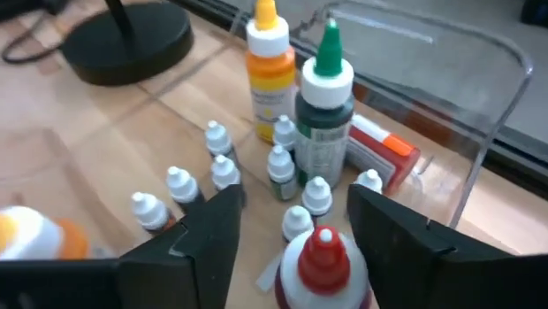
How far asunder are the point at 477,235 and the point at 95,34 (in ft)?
1.410

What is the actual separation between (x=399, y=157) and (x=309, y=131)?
68 millimetres

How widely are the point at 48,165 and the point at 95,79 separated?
11.0cm

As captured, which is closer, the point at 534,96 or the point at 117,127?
the point at 117,127

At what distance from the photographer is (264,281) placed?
0.180m

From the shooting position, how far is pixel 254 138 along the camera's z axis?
25.7 cm

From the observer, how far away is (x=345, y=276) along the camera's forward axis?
8.2 cm

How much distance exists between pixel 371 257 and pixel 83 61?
34.9 cm

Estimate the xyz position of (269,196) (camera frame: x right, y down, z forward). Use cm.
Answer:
(-0.4, 3.2, 22.0)

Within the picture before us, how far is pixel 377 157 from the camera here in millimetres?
194

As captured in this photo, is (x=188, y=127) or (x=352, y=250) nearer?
(x=352, y=250)

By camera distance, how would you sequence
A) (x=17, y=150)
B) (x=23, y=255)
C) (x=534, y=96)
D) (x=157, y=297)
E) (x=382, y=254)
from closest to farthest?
(x=157, y=297), (x=382, y=254), (x=23, y=255), (x=17, y=150), (x=534, y=96)

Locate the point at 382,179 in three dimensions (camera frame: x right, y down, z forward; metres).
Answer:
(0.075, 0.017, 0.198)

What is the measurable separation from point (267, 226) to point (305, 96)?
0.319ft

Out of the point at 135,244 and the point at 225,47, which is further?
the point at 225,47

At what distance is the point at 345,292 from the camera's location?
83mm

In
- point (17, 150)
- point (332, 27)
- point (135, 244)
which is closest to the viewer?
point (332, 27)

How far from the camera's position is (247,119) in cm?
27.3

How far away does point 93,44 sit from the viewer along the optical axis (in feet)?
1.071

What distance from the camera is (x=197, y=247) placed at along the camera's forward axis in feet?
0.206

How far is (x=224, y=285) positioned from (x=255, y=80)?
146mm

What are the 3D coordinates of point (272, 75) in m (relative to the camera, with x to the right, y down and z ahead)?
(-0.001, -0.053, 0.194)

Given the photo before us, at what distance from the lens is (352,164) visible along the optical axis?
0.729 feet
